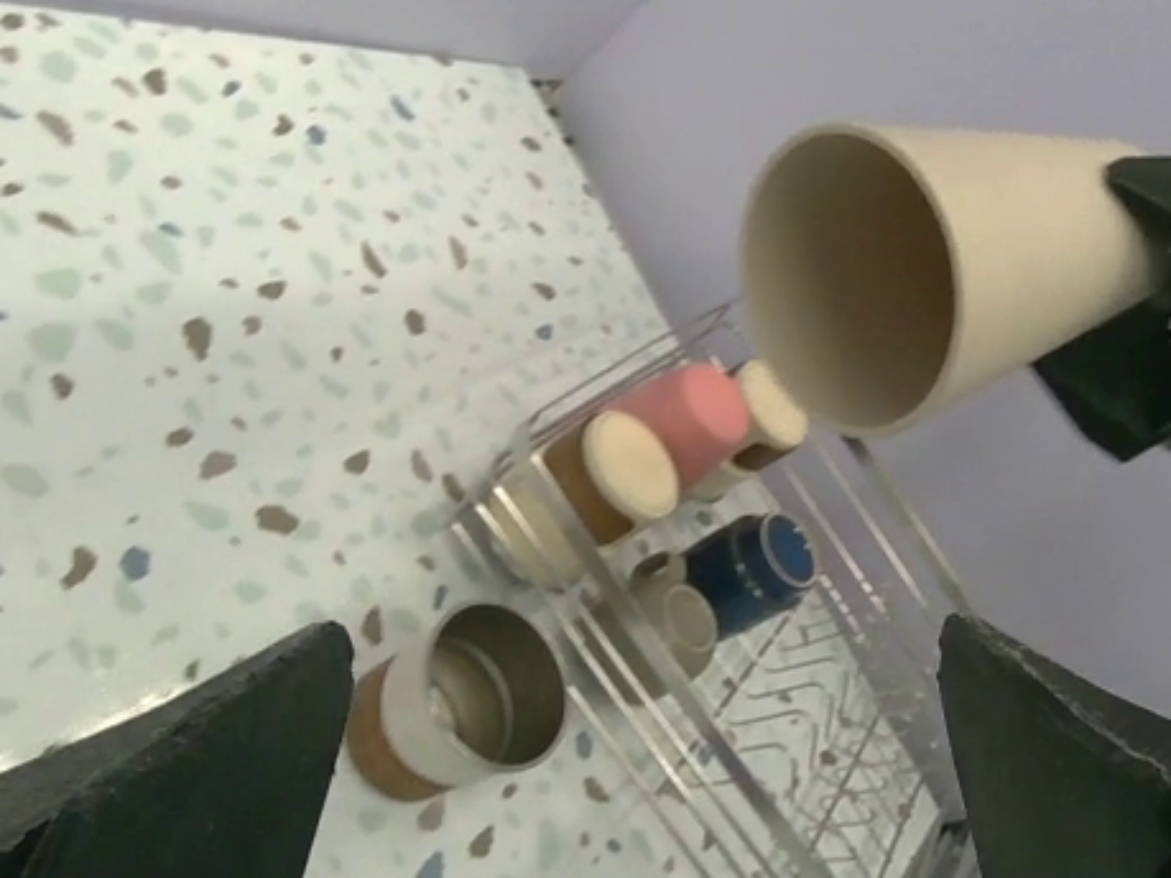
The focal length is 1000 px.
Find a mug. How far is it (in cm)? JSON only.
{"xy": [751, 565], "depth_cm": 59.1}
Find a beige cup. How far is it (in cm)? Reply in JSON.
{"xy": [922, 264], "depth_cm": 33.5}
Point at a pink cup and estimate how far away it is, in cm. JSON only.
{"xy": [695, 409], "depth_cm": 55.9}
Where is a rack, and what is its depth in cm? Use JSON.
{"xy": [792, 769], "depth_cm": 68.8}
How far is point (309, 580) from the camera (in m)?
0.48
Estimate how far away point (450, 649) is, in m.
0.47
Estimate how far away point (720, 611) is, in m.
0.61
